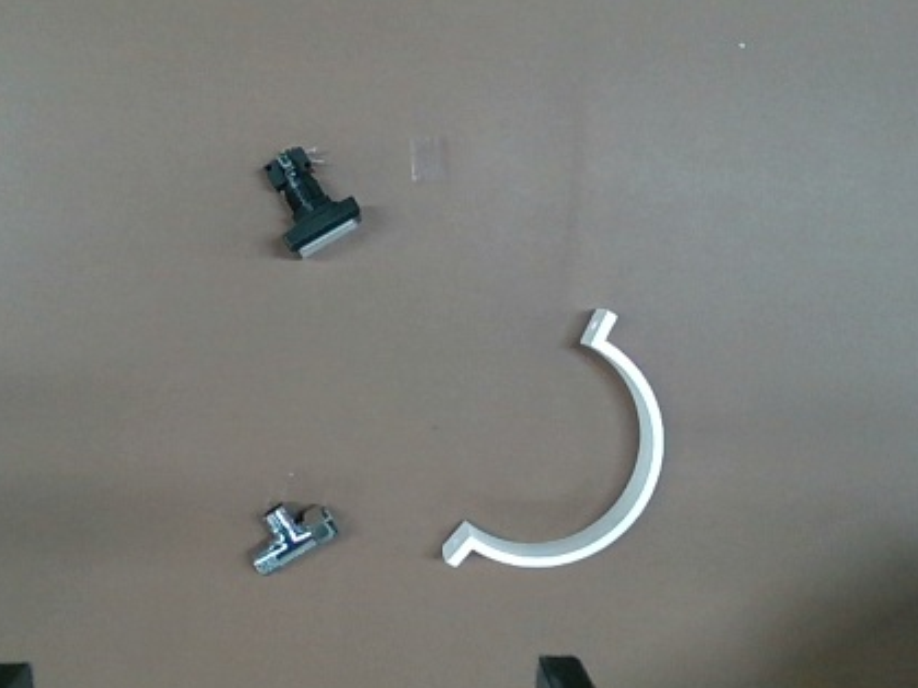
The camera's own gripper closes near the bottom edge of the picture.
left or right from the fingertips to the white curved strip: right
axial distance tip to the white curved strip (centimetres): 38.9
